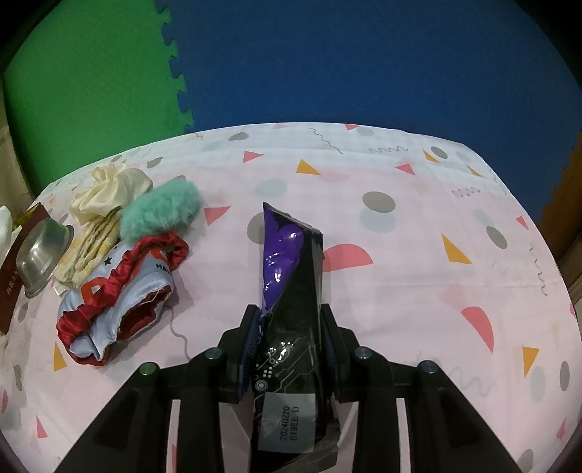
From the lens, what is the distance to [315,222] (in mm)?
172

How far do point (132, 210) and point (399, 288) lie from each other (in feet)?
0.64

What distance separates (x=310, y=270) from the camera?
0.348 ft

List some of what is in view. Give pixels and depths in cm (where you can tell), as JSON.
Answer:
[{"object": "teal fluffy scrunchie", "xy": [159, 211], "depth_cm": 14.0}, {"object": "yellow folded cloth", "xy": [91, 247]}, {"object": "bowl", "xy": [39, 250]}, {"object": "red-trimmed light blue garment", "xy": [116, 295], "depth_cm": 11.5}, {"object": "cream scrunchie", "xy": [108, 192], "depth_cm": 12.8}, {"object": "pink patterned cloth", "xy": [400, 237], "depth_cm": 15.9}]

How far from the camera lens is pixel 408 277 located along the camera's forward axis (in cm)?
13.6

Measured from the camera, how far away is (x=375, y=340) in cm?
11.1

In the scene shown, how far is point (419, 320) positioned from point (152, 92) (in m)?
0.50

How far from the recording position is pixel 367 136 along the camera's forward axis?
281 mm

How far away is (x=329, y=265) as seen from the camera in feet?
0.48

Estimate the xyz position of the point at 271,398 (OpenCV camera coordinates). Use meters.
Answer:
(-0.006, 0.055, 0.071)

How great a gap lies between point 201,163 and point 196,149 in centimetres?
5.6

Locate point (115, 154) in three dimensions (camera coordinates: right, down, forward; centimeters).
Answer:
(-39.1, -21.9, 36.0)

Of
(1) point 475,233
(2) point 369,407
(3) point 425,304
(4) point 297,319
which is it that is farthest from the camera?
(1) point 475,233

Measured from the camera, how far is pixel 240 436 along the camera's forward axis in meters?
0.08

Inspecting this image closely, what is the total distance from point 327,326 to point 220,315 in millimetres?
67

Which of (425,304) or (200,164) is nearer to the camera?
(425,304)

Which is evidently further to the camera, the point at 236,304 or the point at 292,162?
the point at 292,162

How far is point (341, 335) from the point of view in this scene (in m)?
0.09
